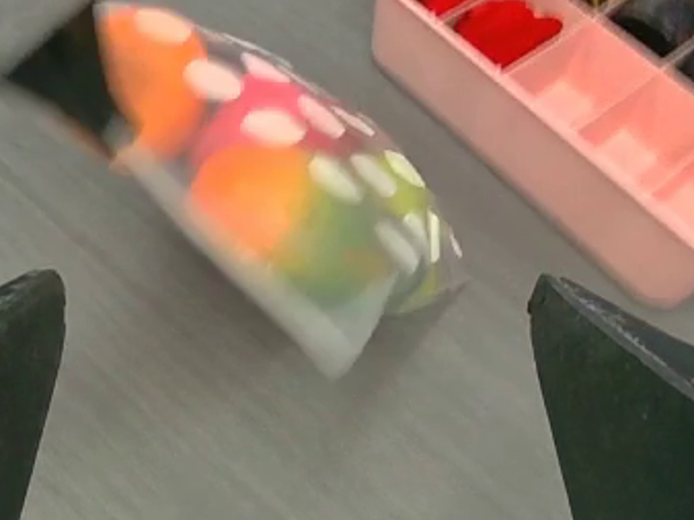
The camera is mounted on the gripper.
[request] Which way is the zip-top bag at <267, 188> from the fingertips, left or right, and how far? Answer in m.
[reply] left: 0.015 meters
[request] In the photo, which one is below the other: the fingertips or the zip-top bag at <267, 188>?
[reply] the fingertips
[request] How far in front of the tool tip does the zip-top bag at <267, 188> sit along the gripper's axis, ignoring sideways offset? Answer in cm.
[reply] about 14.0 centimeters
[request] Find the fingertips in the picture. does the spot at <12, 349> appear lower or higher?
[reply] lower
